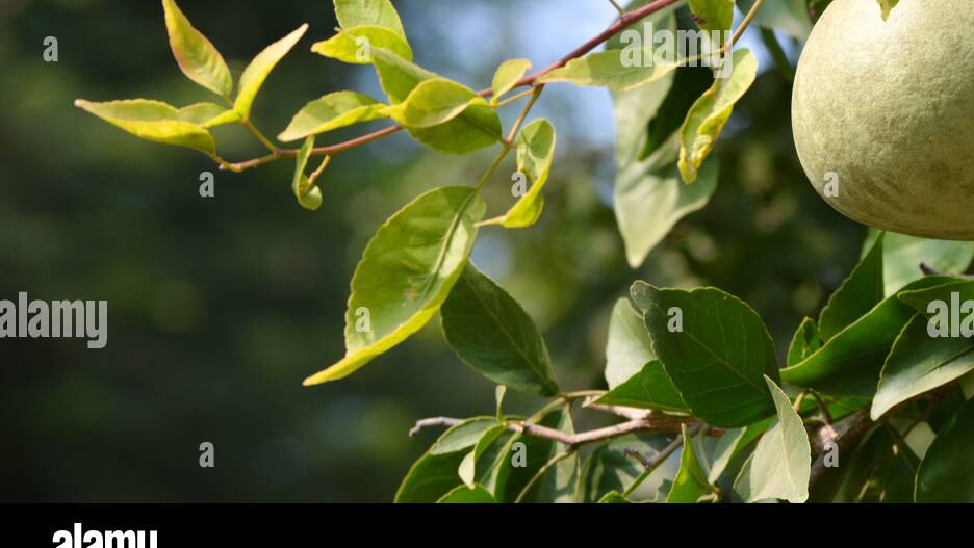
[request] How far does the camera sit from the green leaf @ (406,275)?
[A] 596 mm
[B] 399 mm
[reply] A
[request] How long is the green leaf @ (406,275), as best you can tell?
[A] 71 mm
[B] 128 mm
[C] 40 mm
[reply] A
